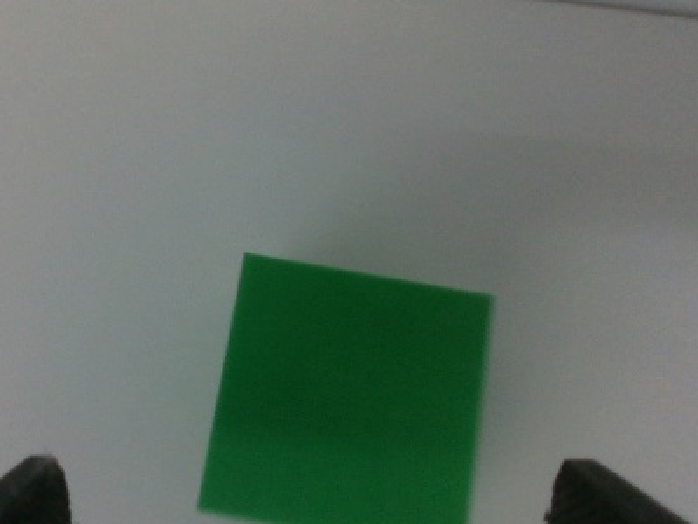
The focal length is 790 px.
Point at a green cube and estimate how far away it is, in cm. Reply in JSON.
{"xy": [341, 453], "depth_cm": 14.4}
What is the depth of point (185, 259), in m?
0.20
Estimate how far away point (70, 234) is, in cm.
20.1
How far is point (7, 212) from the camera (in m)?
0.20
